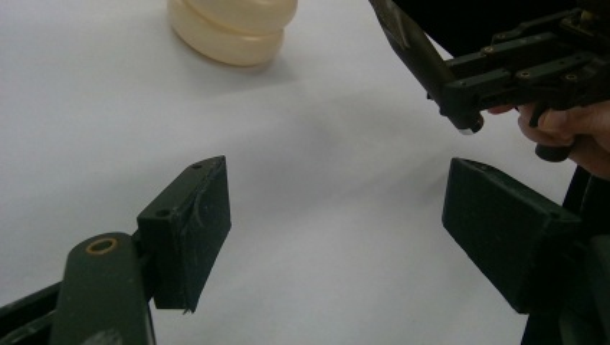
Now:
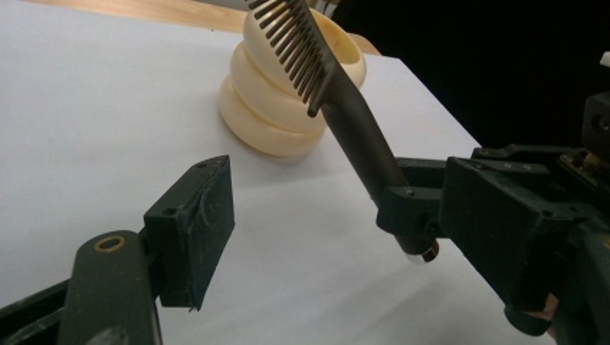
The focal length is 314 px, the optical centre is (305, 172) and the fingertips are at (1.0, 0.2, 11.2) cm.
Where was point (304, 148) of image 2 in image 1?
[271, 52]
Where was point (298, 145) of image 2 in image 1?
[266, 50]
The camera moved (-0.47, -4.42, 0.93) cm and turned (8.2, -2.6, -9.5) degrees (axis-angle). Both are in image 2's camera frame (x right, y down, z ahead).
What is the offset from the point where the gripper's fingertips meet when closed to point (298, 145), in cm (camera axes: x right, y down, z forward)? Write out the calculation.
Match in image 1: (266, 50)
Lens distortion: small
With the camera's turn undone = (266, 50) rotated by (-8.2, 2.6, 9.5) degrees = (298, 96)
Parallax in y = 96 - 145 = -49 px
Pixels from centre = 96 - 172 = -76 px
Depth = (focal length * move down - pixels from centre * move ahead) / parallax = (314 * (-4.42) - (-76) * 0.93) / (-49) = (-1387.88 - (-70.68)) / (-49) = -1317.2 / (-49) = 26.9 cm
Right of the camera = (x - centre x) * depth / focal length = (298 - 305) * 26.9 / 314 = -0.6 cm
Down from the camera = (y - centre y) * depth / focal length = (145 - 172) * 26.9 / 314 = -2.3 cm
From the fingertips = (right, down, depth) - fingertips = (-0.6, -2.3, 26.9) - (1.0, 0.2, 11.2) = (-1.6, -2.5, 15.7) cm
Would closing now pinch that exact spot? no
